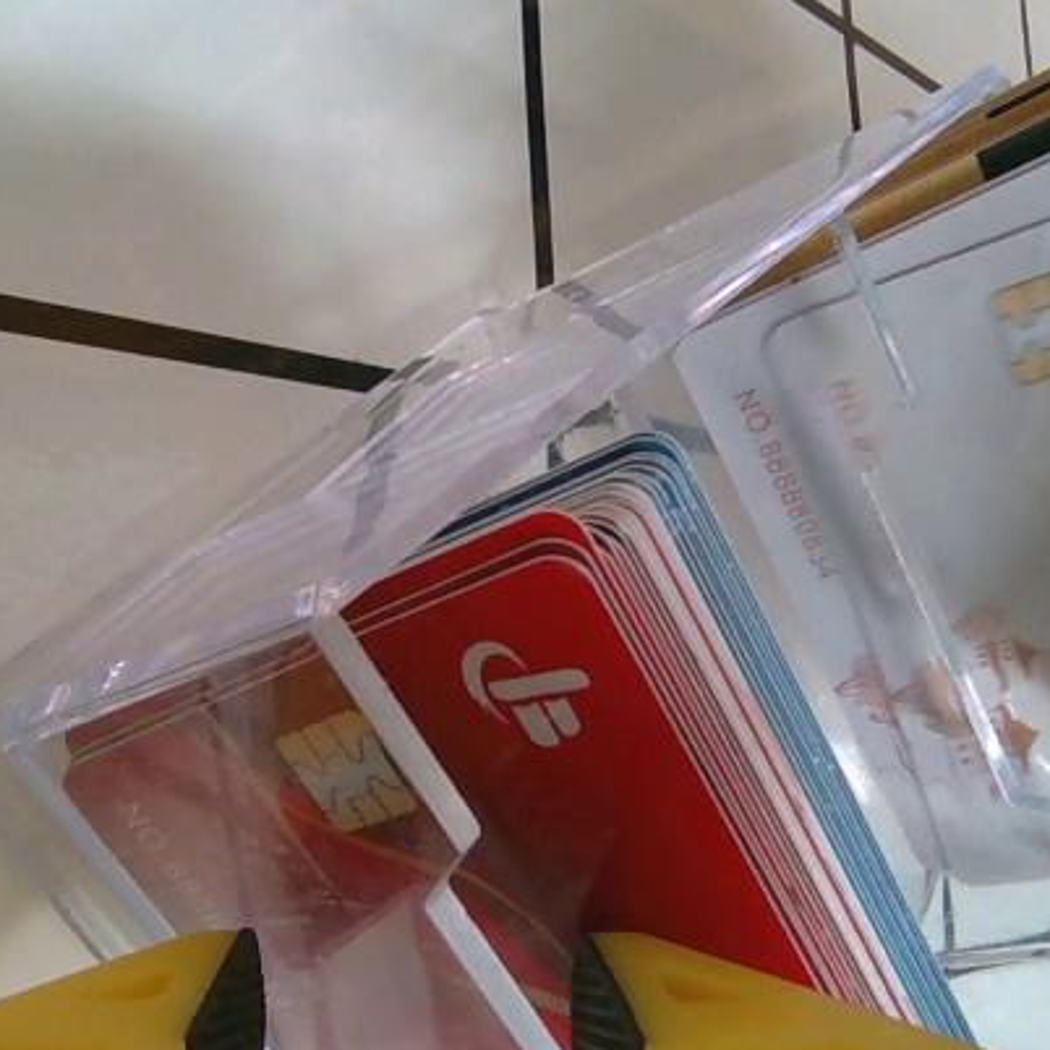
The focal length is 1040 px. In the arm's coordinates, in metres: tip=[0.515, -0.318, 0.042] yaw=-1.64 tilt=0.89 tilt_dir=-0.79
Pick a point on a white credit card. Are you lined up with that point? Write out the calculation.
White credit card: at (1006, 468)
Spot straight below the gripper: (415, 980)
Error right in the picture ≈ 0.060 m
Error up in the picture ≈ 0.052 m
Picture right, in the arm's axes = (cos(yaw), sin(yaw)) = (cos(-1.64), sin(-1.64)) = (-0.069, -0.998)
Picture up, in the arm's axes = (-sin(yaw), cos(yaw)) = (0.998, -0.069)
Move = error right × picture right + error up × picture up = 0.060 × (-0.069, -0.998) + 0.052 × (0.998, -0.069) = (0.048, -0.063) m
Goal = tip + move = (0.515, -0.318) + (0.048, -0.063) = (0.563, -0.381) m
Distance to move = √(0.048² + (-0.063)²) = 0.079 m
Lined up (within 0.02 m)? 0.079 ≥ 0.02, so no
